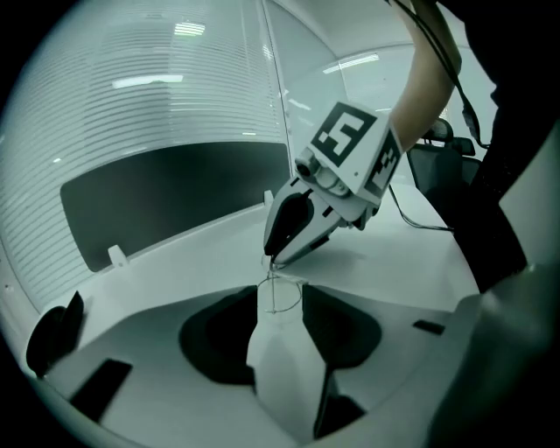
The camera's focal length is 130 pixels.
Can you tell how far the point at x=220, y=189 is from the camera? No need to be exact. The depth is 15 in.
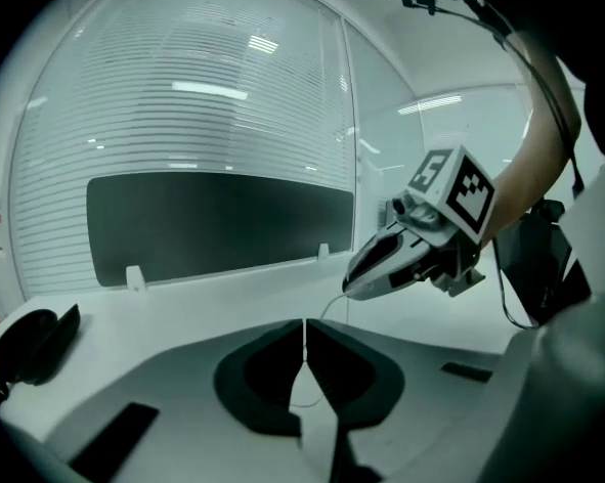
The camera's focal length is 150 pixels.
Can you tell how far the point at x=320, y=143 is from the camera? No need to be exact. The depth is 20 in.
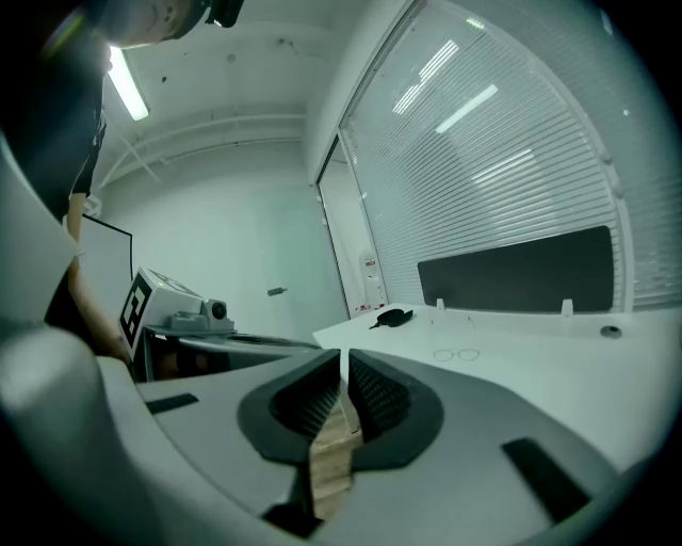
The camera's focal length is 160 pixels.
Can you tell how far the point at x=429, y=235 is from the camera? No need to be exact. The depth is 29 in.
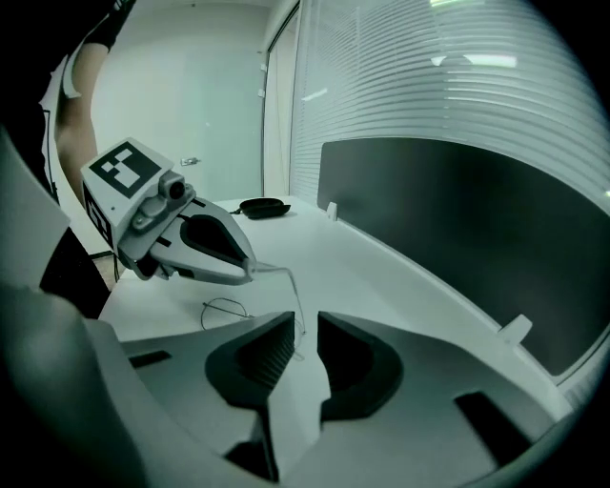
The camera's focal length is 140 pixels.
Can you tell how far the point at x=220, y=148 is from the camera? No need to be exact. The depth is 45 in.
